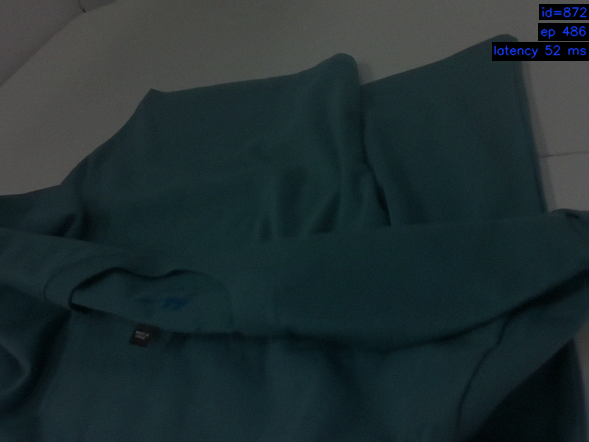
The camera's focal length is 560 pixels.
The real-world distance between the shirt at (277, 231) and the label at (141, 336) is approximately 11.4 centimeters.
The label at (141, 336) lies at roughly 37.0 centimeters from the camera.
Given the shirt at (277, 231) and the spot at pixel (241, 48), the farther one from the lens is the spot at pixel (241, 48).
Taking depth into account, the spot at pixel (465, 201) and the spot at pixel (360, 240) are 7.0 centimeters apart.
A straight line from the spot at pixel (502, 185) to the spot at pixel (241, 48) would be 43.2 centimeters long.
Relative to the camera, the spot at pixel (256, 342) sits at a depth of 33.1 centimeters.
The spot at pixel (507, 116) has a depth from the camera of 39.7 centimeters.
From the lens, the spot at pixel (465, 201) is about 35.1 centimeters away.
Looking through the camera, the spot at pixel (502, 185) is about 34.9 centimeters away.
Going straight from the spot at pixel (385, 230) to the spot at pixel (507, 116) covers 13.1 centimeters.
